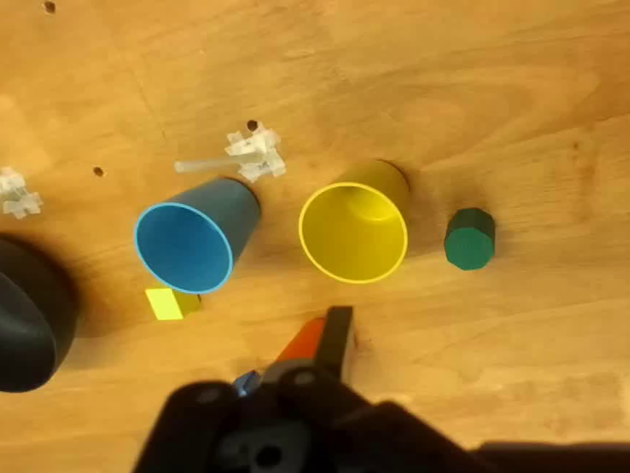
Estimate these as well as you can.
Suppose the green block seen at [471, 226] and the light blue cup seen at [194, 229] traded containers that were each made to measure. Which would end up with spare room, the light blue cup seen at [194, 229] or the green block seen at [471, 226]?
the green block
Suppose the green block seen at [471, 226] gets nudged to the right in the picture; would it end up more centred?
no
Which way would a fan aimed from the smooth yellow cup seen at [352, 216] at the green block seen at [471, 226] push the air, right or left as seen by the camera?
right
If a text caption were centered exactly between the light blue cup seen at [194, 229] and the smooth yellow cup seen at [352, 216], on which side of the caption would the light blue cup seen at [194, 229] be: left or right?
left
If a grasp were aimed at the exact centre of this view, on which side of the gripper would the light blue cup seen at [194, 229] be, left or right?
left
